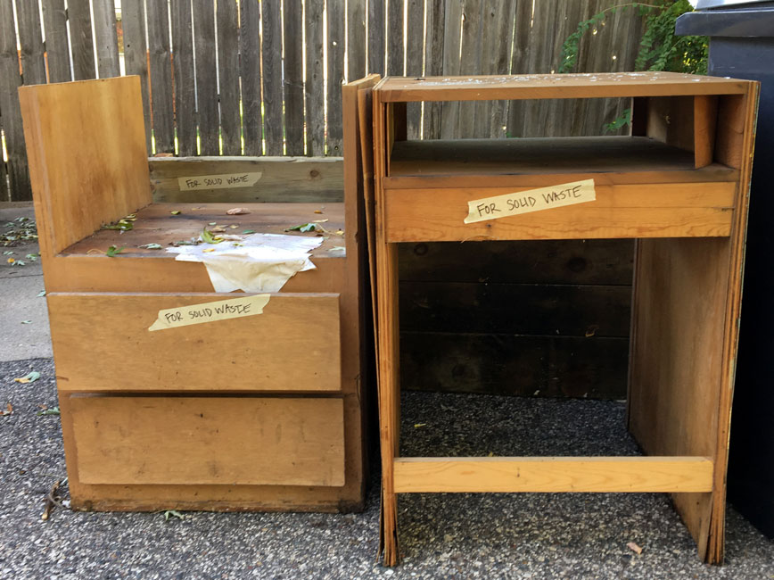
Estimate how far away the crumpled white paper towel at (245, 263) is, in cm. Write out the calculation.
Edge pixels: (168, 248), (318, 247)
Physical size ≈ 37.6 cm
Size in the image = √((318 - 168)² + (248 - 247)²) = 150 px
Focal length ≈ 750 px
Distance from the camera = focal length · physical size / size in the image = 750 · 37.6 / 150 = 188.0 cm
